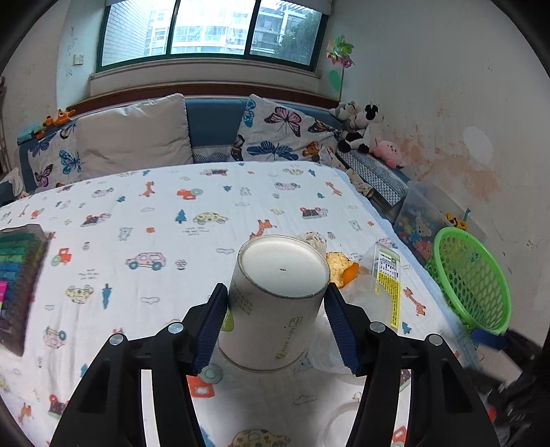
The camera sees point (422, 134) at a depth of 87cm.
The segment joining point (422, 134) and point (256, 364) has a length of 129cm.
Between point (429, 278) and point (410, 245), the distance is 63cm.
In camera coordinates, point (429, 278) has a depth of 28cm.
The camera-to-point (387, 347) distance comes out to 6cm.
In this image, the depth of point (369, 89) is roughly 110cm.
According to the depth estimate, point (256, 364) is 12cm from the camera.
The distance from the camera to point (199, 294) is 21cm.
